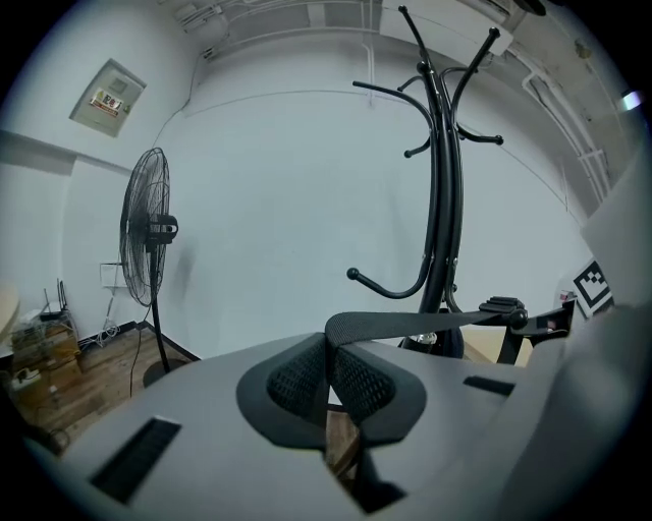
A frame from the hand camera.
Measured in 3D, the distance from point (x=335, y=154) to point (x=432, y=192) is 77.9 centimeters.
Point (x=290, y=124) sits 81.7 centimeters from the camera.
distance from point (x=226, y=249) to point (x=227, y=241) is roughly 5.1 centimeters
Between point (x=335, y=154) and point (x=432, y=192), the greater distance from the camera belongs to point (x=335, y=154).
